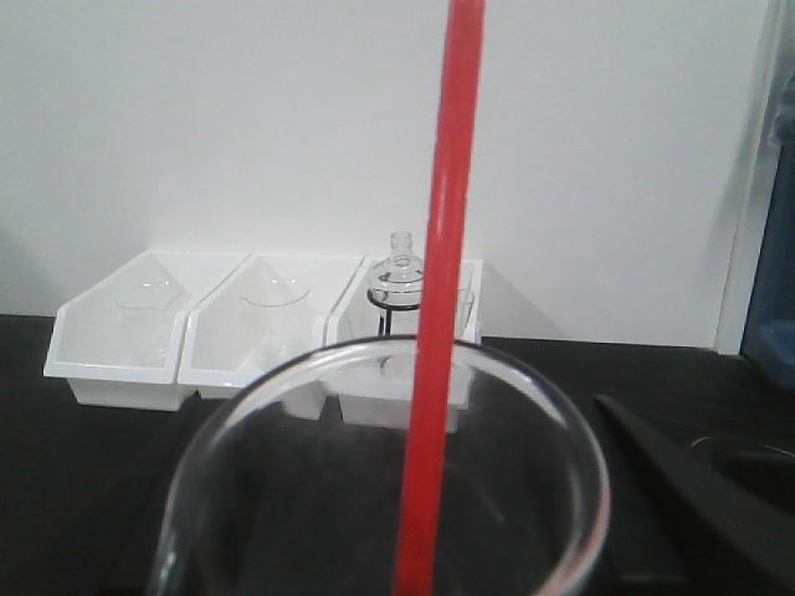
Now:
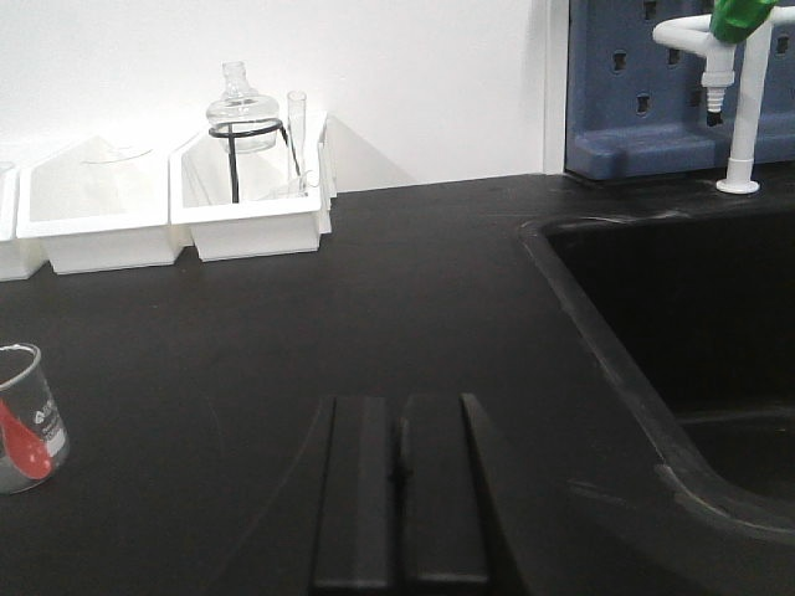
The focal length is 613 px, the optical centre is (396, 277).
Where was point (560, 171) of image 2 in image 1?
[735, 353]
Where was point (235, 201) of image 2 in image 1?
[383, 374]
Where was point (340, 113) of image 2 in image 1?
[497, 262]
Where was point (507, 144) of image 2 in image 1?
[676, 315]
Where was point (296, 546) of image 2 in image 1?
on the gripper
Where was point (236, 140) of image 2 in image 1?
[393, 313]
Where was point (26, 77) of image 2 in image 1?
[204, 198]
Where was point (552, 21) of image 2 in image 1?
[750, 201]
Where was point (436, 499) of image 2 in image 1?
out of view
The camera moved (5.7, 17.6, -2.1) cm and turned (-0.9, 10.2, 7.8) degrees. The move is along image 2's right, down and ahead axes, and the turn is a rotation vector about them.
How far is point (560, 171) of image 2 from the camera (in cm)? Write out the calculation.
Same point in image 1: (735, 353)
Lens distortion: small
Without the rotation = (735, 353) rotated by (0.9, -10.2, -7.8) degrees = (610, 302)
Disparity in y = 302 - 171 = 131 px
Pixels from centre = 302 - 277 = 25 px
Depth = (focal length · move down - pixels from centre · move ahead) / disparity = (613 · 17.6 - 25 · (-2.1)) / 131 = (10788.8 - (-52.5)) / 131 = 10841.3 / 131 = 82.8 cm
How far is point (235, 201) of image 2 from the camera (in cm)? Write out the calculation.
Same point in image 1: (383, 374)
Lens distortion: small
Without the rotation = (383, 374) rotated by (0.9, -10.2, -7.8) degrees = (286, 374)
Disparity in y = 374 - 201 = 173 px
Pixels from centre = 374 - 277 = 97 px
Depth = (focal length · move down - pixels from centre · move ahead) / disparity = (613 · 17.6 - 97 · (-2.1)) / 173 = (10788.8 - (-203.7)) / 173 = 10992.5 / 173 = 63.5 cm
